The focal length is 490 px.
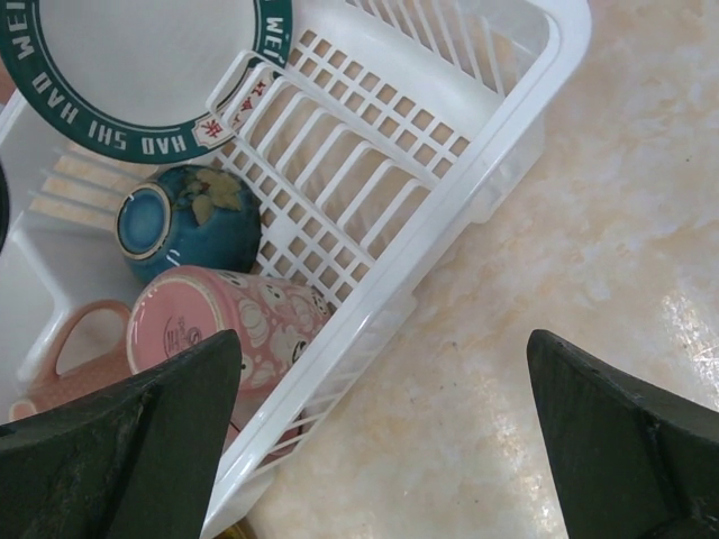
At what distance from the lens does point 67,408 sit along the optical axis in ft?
0.300

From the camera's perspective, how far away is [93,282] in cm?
40.2

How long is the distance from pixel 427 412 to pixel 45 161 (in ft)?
1.131

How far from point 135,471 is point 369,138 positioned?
33.0cm

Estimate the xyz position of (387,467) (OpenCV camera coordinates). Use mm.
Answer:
(21, 147, 359)

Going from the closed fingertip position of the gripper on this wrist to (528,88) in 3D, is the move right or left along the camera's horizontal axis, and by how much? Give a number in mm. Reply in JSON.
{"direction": "right", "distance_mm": 65}

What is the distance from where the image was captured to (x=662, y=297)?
0.294 metres

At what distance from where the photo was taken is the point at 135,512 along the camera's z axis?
0.090 meters

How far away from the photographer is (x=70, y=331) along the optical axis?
0.359 meters

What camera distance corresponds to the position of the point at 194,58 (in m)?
0.387

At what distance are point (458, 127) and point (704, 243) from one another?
0.182m

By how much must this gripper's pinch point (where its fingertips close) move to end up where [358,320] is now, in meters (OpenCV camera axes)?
(-0.008, 0.002, 0.075)

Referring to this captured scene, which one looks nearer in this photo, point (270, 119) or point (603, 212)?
point (603, 212)

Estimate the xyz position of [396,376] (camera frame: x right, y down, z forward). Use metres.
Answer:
(0.028, 0.081, 0.365)

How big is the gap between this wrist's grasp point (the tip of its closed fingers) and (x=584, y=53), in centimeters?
14.8

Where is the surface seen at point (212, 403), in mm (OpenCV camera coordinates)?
(-37, 34, 126)

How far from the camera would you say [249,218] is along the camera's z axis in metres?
0.407

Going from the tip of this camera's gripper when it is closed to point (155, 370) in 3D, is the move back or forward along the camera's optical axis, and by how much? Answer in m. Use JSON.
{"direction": "back", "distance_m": 0.036}

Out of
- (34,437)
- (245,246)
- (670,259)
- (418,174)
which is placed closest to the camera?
(34,437)

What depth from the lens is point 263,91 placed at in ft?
1.381

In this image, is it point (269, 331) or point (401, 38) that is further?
point (401, 38)

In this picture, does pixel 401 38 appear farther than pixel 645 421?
Yes

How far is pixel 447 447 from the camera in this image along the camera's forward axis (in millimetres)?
341

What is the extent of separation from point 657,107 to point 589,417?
0.963ft

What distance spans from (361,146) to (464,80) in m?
0.095

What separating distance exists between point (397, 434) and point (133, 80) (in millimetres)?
326

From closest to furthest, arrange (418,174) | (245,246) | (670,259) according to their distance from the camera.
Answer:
(670,259) → (418,174) → (245,246)
